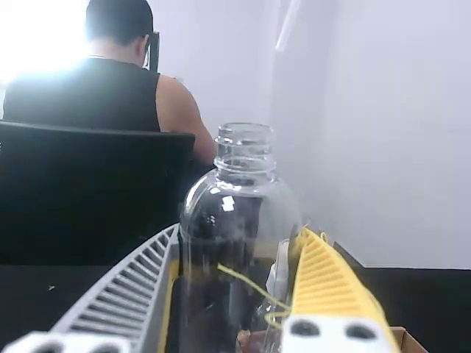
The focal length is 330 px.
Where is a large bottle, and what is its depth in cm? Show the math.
Position in the image: (241, 212)
Opposite edges: (182, 237), (289, 238)
Span in pixels = sqrt((289 - 182)^2 + (238 - 237)^2) = 107 px
Physical span ≈ 3.7 cm
Distance from the camera = focal length * physical span / span in pixels = 330 * 3.7 / 107 = 11.4 cm
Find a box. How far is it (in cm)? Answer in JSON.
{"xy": [399, 334], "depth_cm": 28.1}
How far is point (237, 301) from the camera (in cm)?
11.2
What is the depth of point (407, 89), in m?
1.136
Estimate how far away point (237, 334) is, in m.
0.114
